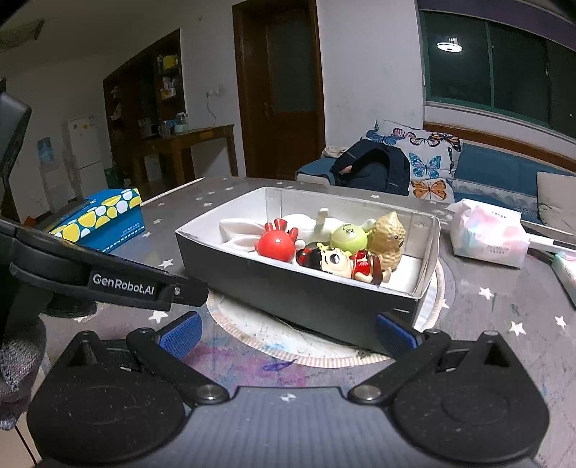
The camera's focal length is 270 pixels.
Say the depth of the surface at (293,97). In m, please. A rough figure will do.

2.2

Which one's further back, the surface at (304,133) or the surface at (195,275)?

surface at (304,133)

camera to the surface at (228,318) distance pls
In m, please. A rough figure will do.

0.3

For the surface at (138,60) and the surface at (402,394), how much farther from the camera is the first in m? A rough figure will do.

2.6

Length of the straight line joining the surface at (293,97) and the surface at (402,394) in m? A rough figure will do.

2.6

